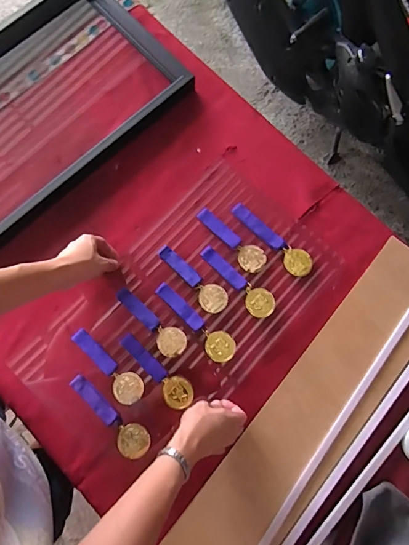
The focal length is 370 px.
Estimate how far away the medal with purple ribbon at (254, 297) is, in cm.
64.9
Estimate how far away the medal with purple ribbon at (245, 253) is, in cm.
66.8
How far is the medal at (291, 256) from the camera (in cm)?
67.4
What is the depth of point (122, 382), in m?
0.603
